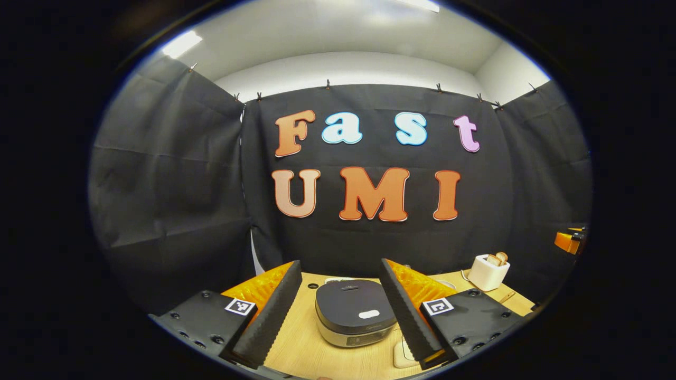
Can you tell how far the closed rice cooker at (x=355, y=319) is from the camera, in inches? A rough figure will do. -> 10 in
What's the camera depth reading for the surface at (x=402, y=221), in inches? A rough figure will do. -> 32 in
Depth of the surface at (x=279, y=188) from the viewer, in inches? A rough figure will do. -> 38 in
More than 20 in between the camera and the surface at (x=234, y=209)? Write 1 for yes and 0 for no. -> 1
How far do you reckon the surface at (x=402, y=221) is from the closed rice cooker at (x=355, y=319), in inches? A rough figure will do. -> 25 in
Is the surface at (x=369, y=304) nearer to the camera than the surface at (x=327, y=295), or the other way round? -> the surface at (x=369, y=304)
I need to know if the surface at (x=442, y=136) is closer than 50 in to the camera. Write 1 for yes and 0 for no. -> 1
